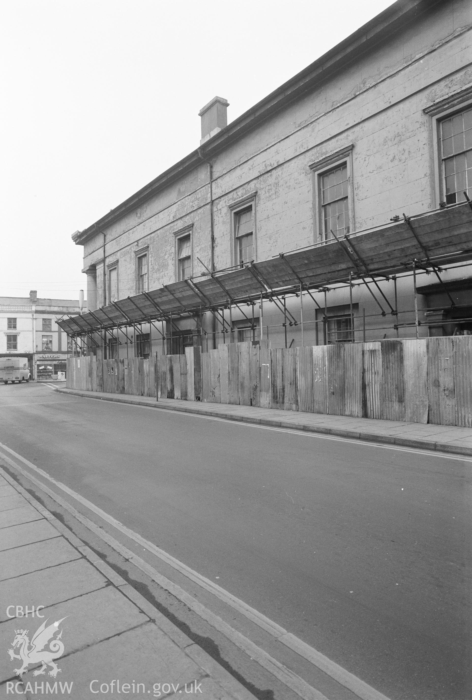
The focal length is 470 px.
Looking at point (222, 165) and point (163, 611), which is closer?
point (163, 611)

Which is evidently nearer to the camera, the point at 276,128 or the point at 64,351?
the point at 276,128

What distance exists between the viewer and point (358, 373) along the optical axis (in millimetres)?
12461

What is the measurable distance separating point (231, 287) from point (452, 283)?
8248mm

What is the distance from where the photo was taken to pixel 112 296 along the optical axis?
106ft

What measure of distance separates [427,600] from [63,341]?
214ft

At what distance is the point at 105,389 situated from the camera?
27.3 meters

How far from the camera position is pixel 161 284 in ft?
85.7

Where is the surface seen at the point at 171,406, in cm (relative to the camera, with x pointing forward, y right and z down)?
(1720, -236, 208)

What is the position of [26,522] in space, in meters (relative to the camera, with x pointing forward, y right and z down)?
(4.80, -2.15, 1.77)

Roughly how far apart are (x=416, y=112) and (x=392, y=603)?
14155 mm

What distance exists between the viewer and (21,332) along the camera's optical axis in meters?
60.7

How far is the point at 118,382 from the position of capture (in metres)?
25.7

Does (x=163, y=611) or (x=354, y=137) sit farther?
(x=354, y=137)

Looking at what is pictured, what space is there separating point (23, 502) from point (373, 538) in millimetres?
3968

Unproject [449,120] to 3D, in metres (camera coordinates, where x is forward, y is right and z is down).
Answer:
(12.99, 5.94, -6.38)

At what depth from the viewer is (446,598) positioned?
3256 mm

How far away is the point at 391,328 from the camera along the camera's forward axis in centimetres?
1388

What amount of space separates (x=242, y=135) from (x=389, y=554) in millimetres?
19671

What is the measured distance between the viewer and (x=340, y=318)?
616 inches

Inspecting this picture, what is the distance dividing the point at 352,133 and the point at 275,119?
4.34m

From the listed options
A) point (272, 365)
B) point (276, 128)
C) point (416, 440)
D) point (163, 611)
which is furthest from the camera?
point (276, 128)

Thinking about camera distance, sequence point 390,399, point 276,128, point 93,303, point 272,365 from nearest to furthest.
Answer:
1. point 390,399
2. point 272,365
3. point 276,128
4. point 93,303
